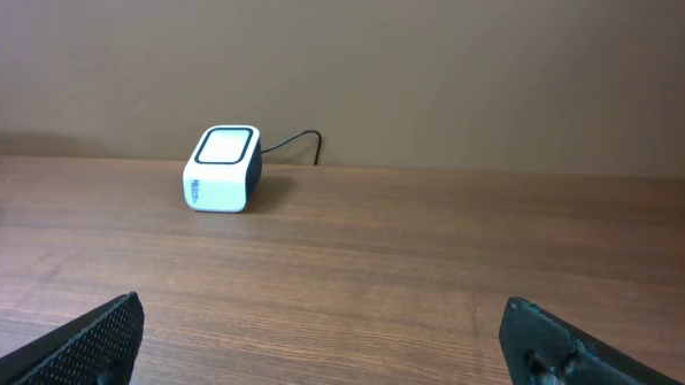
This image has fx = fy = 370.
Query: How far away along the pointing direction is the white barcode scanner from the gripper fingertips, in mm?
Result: Approximately 376 millimeters
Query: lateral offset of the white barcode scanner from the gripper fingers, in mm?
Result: Left: 134 millimeters
